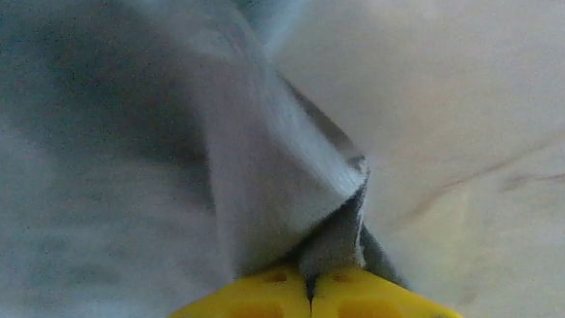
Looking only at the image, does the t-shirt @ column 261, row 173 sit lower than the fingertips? No.
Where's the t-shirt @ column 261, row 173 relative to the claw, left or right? Easy: left.
